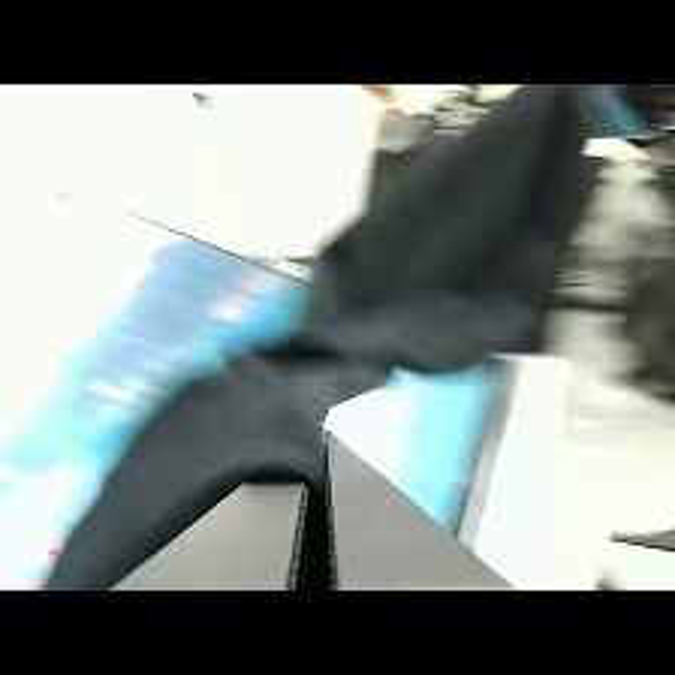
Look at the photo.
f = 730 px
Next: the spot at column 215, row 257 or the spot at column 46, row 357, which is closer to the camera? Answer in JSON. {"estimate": "spot at column 46, row 357"}
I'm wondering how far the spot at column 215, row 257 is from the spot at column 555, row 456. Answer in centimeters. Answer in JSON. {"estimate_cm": 68.7}
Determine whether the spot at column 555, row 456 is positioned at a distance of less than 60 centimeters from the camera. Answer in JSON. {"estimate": false}
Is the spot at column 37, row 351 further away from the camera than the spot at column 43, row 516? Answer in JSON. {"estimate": true}
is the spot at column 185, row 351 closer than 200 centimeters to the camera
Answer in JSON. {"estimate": true}
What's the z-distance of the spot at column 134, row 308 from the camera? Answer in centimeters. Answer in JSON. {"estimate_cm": 116.3}
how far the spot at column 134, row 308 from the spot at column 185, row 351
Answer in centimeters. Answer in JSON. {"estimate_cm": 13.2}
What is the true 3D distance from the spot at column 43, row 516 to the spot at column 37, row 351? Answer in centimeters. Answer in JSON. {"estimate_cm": 30.2}
